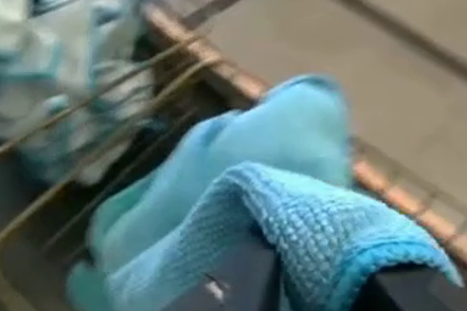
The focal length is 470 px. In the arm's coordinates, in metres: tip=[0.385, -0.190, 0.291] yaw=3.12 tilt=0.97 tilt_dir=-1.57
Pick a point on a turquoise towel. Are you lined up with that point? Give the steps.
Turquoise towel: at (301, 228)
Where the gripper would land if it went straight down: (315, 241)
Error right in the image: about -0.004 m
Error up in the image: about -0.006 m (as if seen from straight overhead; perspective puts the point's pixel above the landing spot)
Image right, in the arm's axes = (cos(yaw), sin(yaw)) = (cos(3.12), sin(3.12)) = (-1.000, 0.022)
Image up, in the arm's axes = (-sin(yaw), cos(yaw)) = (-0.022, -1.000)
Move = error right * image right + error up * image up = -0.004 * (-1.000, 0.022) + (-0.006) * (-0.022, -1.000) = (0.004, 0.006) m
New position = tip + move = (0.385, -0.190) + (0.004, 0.006) = (0.389, -0.184) m
Distance to move = sqrt(0.004^2 + 0.006^2) = 0.007 m
Lined up (within 0.02 m)? 0.007 < 0.02, so yes
